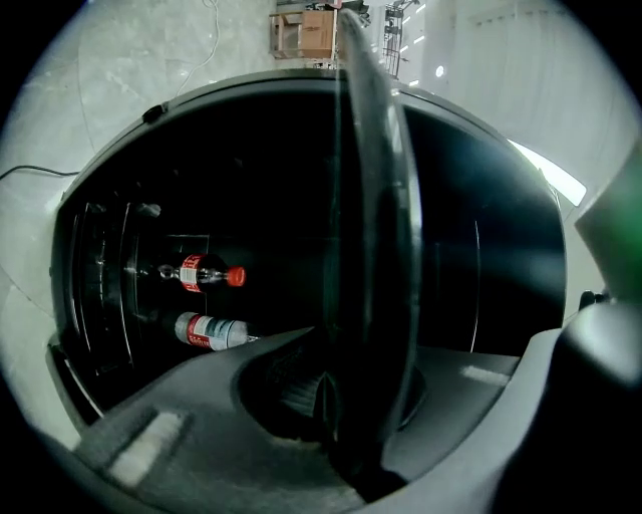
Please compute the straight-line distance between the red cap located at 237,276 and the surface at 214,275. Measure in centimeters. 3.5 centimetres
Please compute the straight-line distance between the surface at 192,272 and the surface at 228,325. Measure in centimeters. 11.2 centimetres
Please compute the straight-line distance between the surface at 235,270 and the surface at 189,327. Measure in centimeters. 16.0 centimetres
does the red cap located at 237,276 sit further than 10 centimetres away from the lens yes
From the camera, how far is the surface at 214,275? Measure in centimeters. 19.1 centimetres
